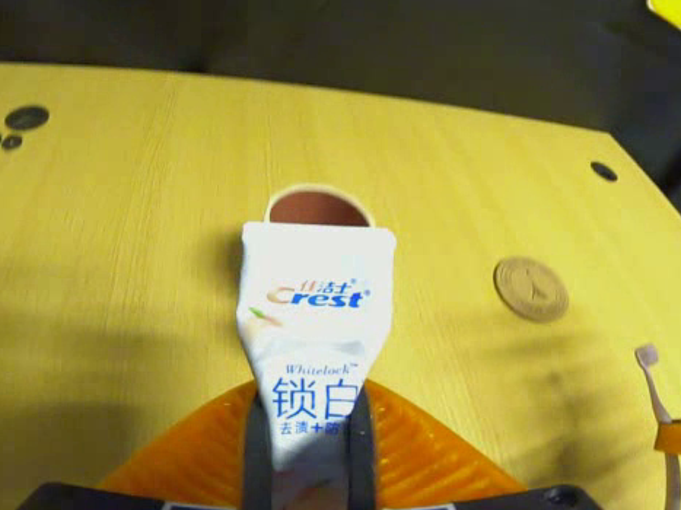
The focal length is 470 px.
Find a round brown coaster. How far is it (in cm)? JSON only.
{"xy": [531, 289], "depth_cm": 42.4}
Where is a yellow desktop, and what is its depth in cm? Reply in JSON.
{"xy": [40, 306], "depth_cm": 29.3}
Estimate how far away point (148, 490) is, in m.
0.08
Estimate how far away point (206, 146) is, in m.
0.48
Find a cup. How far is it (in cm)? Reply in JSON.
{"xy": [318, 203], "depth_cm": 33.1}
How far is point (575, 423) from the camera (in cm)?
30.9
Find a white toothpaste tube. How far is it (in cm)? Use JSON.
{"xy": [314, 321], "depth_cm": 12.7}
